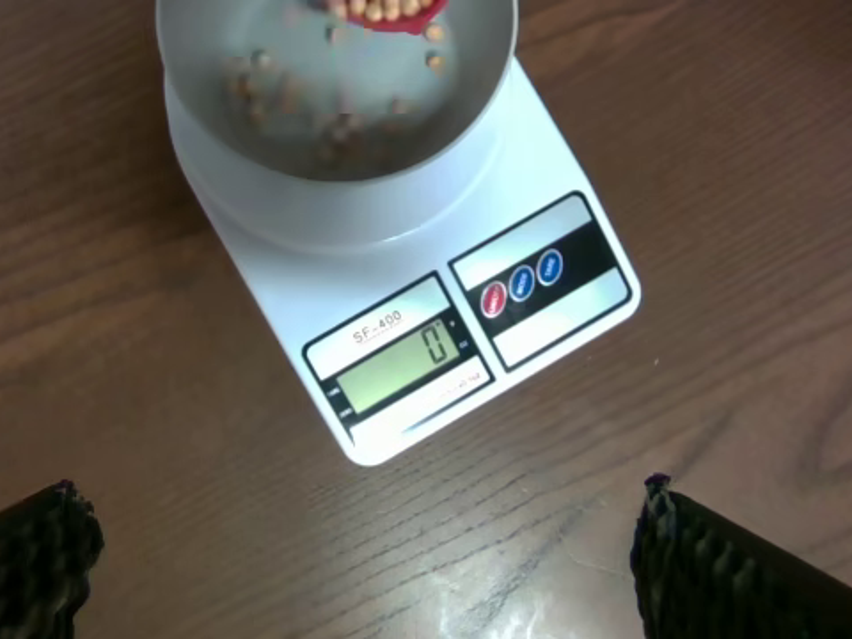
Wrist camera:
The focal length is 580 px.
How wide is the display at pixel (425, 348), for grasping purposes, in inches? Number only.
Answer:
0.8
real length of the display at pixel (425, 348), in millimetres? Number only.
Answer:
52
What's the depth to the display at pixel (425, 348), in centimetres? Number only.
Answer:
25.1
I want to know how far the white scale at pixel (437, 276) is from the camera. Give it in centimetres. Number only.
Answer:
25.0
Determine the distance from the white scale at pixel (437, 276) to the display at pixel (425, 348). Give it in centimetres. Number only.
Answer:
3.2
